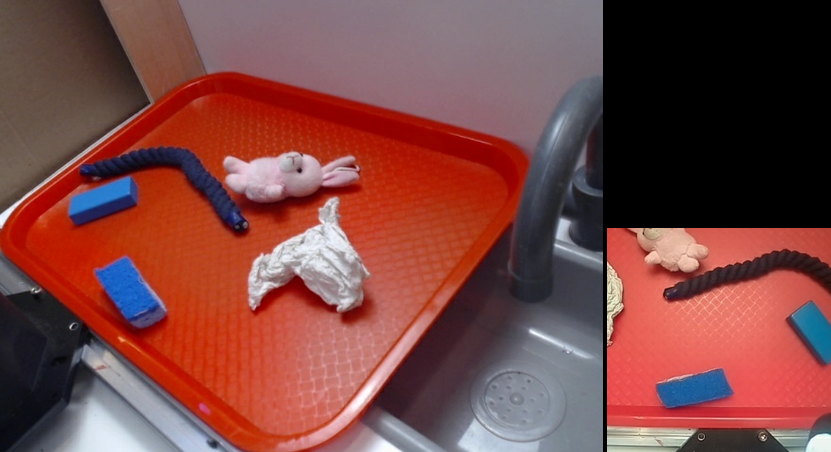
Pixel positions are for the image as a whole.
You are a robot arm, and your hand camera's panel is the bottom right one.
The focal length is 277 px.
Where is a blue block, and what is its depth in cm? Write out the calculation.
Location: (816, 332)
Opposite edges: (805, 343), (830, 323)
Size in the image = √((830 − 805)² + (343 − 323)²) = 32 px
Actual size ≈ 3.7 cm
Distance = focal length × actual size ÷ size in the image = 277 × 3.7 ÷ 32 = 32.0 cm
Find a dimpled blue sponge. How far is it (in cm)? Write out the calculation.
Location: (695, 388)
Opposite edges: (658, 396), (727, 382)
Size in the image = √((727 − 658)² + (396 − 382)²) = 70 px
Actual size ≈ 7.6 cm
Distance = focal length × actual size ÷ size in the image = 277 × 7.6 ÷ 70 = 30.1 cm
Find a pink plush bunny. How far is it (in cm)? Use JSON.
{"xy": [665, 241], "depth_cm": 31.0}
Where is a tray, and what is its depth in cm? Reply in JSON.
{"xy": [730, 330], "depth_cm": 32.5}
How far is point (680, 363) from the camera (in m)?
0.32
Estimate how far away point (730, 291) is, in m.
0.33
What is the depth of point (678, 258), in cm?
30.8
